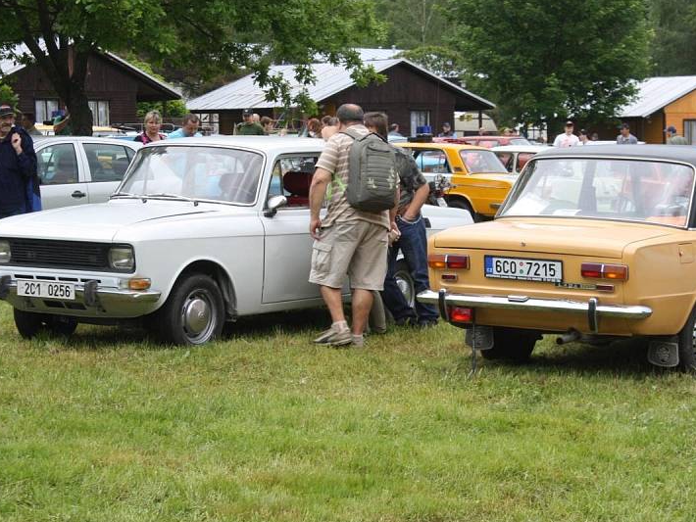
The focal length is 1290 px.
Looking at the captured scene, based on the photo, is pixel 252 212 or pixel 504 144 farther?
pixel 504 144

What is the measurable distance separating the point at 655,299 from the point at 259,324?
4.20m

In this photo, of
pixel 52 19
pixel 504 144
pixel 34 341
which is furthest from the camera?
pixel 504 144

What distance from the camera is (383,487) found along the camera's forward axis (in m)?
5.66

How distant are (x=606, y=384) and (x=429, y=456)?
231 centimetres

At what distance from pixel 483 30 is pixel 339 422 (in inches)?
1684

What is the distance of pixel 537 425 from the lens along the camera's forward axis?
22.7 feet

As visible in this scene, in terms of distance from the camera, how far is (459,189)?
900 inches

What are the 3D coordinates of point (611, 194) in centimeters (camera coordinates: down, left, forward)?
(-45, -177, 864)

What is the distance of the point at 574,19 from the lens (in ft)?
156

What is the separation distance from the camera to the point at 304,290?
10.3 m

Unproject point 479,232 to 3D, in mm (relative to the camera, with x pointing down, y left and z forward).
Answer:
(-187, -867, 8467)

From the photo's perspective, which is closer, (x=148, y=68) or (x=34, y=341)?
(x=34, y=341)

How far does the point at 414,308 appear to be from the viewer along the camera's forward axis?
435 inches

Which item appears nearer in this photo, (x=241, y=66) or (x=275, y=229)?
(x=275, y=229)

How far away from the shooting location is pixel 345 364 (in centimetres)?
885

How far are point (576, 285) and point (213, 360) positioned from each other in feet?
8.48

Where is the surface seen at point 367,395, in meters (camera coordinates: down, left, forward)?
(0.81, -0.11, 7.73)

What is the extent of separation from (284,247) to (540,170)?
7.14 ft

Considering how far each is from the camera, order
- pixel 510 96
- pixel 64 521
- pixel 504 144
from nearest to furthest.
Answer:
pixel 64 521 < pixel 504 144 < pixel 510 96

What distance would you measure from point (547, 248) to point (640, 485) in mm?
2515

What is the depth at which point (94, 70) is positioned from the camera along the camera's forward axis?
48598 millimetres

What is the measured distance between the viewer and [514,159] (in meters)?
25.0
